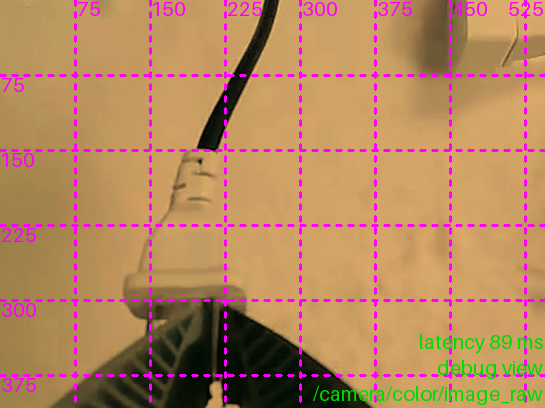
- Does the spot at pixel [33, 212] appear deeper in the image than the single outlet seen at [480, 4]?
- Yes.
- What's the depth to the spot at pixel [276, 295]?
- 0.288 meters.
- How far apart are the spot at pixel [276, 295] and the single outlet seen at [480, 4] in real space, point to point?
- 0.152 meters.
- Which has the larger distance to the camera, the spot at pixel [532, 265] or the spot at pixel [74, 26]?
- The spot at pixel [74, 26].
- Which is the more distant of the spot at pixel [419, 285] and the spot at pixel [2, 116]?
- The spot at pixel [2, 116].
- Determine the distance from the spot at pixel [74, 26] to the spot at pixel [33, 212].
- 0.099 meters.
